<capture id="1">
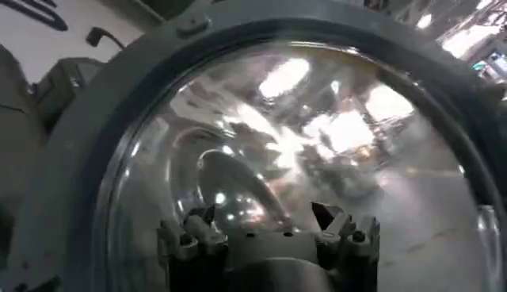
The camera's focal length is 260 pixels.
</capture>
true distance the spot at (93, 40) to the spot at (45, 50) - 0.56 m
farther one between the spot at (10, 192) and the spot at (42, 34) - the spot at (42, 34)
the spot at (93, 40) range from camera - 2.17 m
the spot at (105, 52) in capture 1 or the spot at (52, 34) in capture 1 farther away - the spot at (105, 52) in capture 1
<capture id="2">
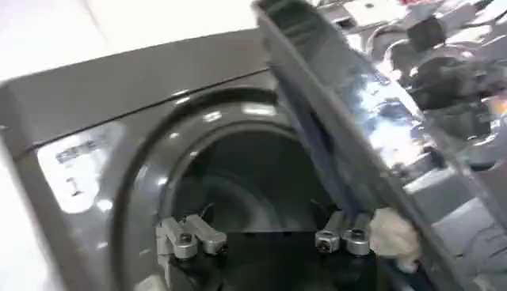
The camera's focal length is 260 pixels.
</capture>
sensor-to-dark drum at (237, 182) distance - 0.52 m
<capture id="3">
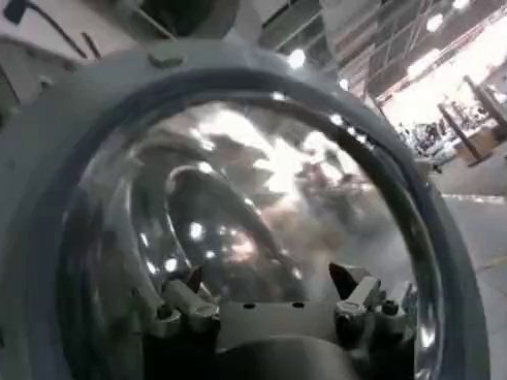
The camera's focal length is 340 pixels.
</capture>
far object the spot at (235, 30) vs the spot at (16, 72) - the spot at (235, 30)
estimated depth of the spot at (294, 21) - 5.93 m
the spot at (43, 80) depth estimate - 0.53 m
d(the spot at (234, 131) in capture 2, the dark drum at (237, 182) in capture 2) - 0.10 m
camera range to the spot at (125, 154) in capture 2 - 0.44 m
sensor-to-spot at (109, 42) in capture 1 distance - 2.36 m
